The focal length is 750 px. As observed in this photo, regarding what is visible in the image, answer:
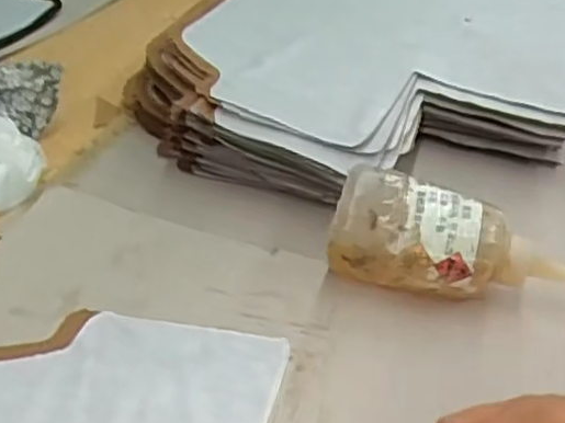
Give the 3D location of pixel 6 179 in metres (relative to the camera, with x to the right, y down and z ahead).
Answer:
(-0.176, -0.021, 0.493)

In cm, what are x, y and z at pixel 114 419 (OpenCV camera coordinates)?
(-8.3, 10.3, 38.2)

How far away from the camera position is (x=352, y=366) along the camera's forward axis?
0.405m

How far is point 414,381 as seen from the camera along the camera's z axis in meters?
0.401

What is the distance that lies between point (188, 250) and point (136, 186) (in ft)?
0.249

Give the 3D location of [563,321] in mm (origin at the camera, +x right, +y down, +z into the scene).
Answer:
(164, 64, 425)

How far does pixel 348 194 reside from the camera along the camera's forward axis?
425 millimetres

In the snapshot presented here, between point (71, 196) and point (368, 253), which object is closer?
point (368, 253)

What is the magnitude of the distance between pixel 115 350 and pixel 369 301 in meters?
0.144

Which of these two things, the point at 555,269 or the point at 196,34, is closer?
the point at 555,269

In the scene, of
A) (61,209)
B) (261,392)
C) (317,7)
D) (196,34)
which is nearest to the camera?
(261,392)

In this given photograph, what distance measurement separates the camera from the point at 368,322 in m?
0.425

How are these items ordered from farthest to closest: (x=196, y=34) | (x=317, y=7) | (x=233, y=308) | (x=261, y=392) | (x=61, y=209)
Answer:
(x=317, y=7) → (x=196, y=34) → (x=61, y=209) → (x=233, y=308) → (x=261, y=392)

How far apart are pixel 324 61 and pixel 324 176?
0.106m

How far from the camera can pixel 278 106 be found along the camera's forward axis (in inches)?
19.14

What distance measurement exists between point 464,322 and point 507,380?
0.042m

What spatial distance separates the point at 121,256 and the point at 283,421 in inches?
5.91

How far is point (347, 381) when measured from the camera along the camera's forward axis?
39.8 cm

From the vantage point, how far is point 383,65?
54.8 cm

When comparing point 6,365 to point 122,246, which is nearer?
point 6,365

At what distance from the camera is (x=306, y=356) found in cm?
40.6

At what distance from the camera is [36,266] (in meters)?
0.457

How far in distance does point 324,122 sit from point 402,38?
141 mm
